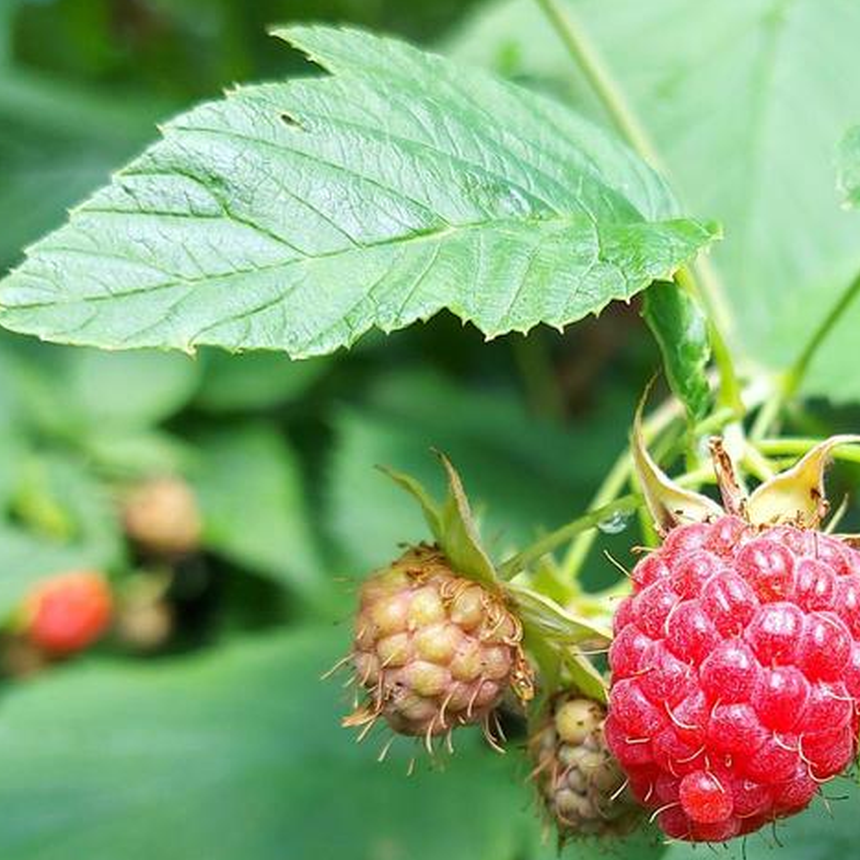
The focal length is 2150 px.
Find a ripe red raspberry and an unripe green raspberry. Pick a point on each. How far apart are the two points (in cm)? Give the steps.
Ripe red raspberry: at (743, 673), depth ≈ 12.1 cm
Unripe green raspberry: at (431, 647), depth ≈ 13.1 cm
Difference in the image plane ≈ 1.8 cm
Depth difference = 13.1 - 12.1 = 1.0 cm
Straight-line distance = √(difference in the image plane² + depth difference²) = √(1.8² + 1.0²) = 2.1 cm
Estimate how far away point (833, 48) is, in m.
0.226
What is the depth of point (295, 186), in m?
0.123
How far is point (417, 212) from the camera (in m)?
0.126
